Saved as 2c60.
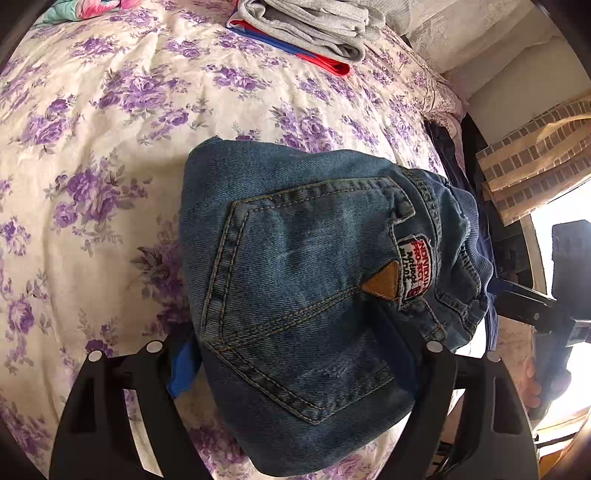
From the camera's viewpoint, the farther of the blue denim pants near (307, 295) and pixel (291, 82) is pixel (291, 82).
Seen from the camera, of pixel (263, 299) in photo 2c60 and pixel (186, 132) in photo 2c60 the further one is pixel (186, 132) in photo 2c60.
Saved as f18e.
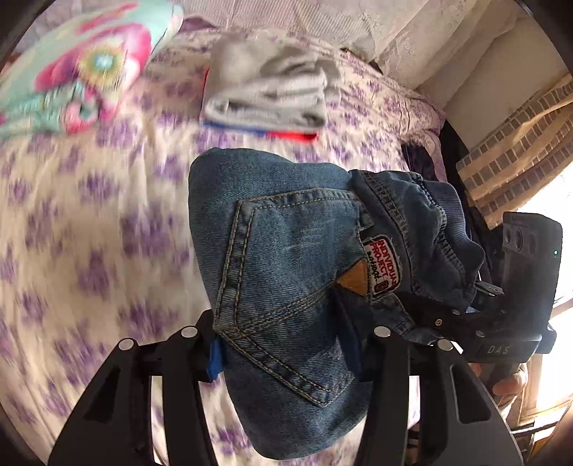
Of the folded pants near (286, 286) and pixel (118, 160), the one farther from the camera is pixel (118, 160).
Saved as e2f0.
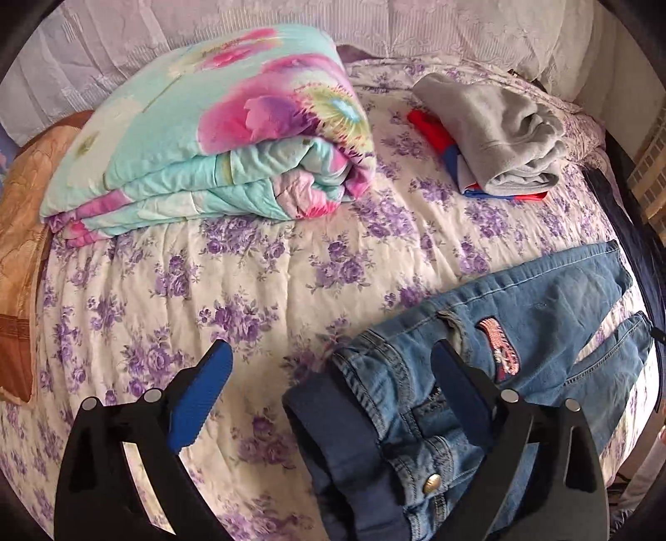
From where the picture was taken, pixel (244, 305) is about 0.21 meters away.
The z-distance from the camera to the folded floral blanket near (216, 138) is 0.18 meters.
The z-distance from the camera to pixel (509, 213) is 0.30 meters.
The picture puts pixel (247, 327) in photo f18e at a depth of 0.08 meters.
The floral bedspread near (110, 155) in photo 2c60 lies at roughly 0.10 meters from the camera.
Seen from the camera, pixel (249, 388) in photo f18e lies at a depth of 0.08 meters.
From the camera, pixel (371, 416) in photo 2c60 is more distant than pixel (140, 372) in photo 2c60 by 0.03 meters.
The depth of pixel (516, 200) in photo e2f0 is 0.32 meters.
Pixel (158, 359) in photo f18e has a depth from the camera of 0.06 meters.
